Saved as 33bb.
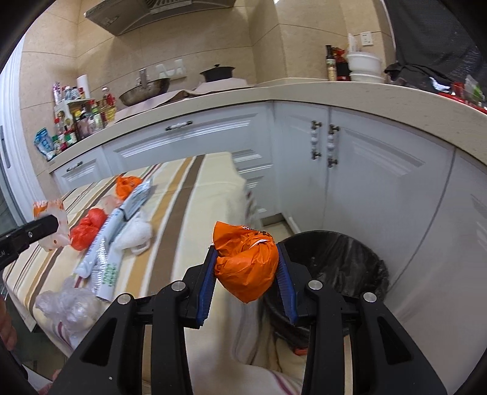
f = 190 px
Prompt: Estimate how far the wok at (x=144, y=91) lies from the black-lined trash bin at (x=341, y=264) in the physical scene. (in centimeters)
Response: ~108.9 cm

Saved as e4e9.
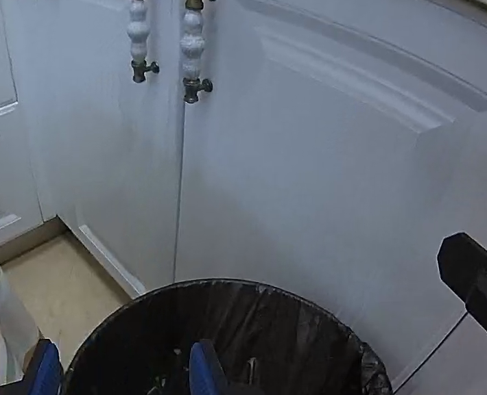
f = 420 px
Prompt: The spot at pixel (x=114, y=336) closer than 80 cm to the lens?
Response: Yes

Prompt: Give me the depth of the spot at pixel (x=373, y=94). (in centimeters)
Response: The spot at pixel (x=373, y=94) sits about 29.7 cm away.

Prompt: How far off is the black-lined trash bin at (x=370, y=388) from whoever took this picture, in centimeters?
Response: About 32.3 cm from the camera.

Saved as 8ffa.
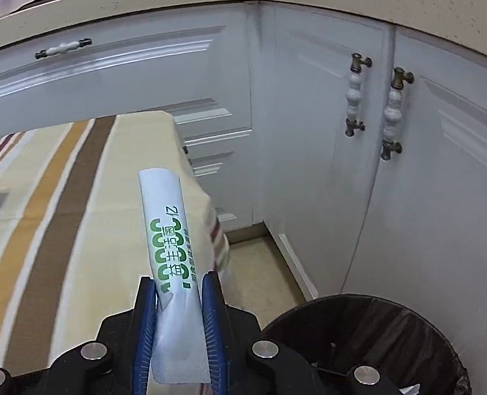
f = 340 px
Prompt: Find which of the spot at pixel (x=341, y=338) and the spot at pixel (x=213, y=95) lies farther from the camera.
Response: The spot at pixel (x=213, y=95), by depth.

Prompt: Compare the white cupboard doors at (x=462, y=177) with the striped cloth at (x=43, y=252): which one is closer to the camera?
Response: The striped cloth is closer to the camera.

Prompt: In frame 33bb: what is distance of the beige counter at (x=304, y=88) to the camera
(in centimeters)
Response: 44.1 cm or so.

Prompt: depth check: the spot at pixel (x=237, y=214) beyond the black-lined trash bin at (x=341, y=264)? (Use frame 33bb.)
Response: No

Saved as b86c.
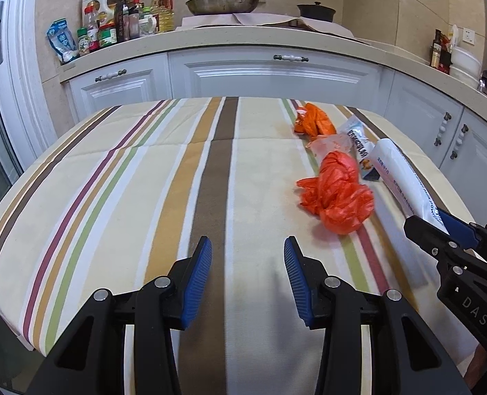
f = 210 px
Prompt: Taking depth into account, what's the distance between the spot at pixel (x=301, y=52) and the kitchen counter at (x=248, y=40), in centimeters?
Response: Just about 18.1 cm.

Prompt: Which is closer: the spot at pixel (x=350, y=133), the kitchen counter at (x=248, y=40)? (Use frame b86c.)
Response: The spot at pixel (x=350, y=133), by the look of it.

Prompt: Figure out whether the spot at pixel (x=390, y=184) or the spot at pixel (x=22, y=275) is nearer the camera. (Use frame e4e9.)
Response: Pretty sure it's the spot at pixel (x=390, y=184).

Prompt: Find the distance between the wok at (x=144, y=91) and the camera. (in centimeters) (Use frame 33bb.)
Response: 71.6 cm.

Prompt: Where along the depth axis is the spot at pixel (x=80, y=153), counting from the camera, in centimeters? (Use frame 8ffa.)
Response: It's roughly 32.3 cm from the lens.

